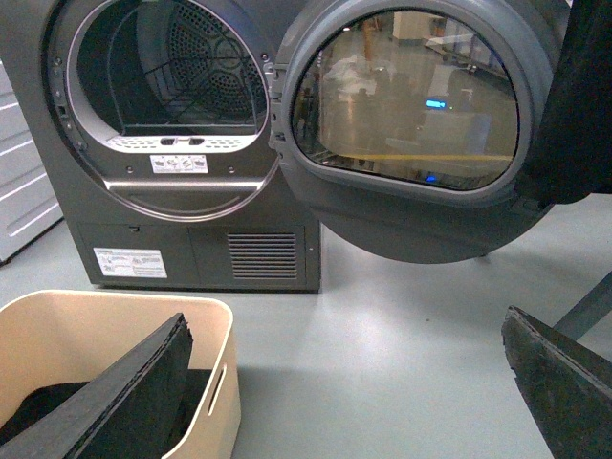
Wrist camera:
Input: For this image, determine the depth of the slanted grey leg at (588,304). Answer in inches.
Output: 28.4 in
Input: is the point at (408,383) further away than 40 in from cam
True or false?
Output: false
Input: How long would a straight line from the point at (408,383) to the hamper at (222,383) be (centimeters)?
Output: 39.1 cm
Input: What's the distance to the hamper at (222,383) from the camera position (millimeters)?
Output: 503 mm
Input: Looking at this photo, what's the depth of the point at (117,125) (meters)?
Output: 0.830 m
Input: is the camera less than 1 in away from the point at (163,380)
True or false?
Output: false
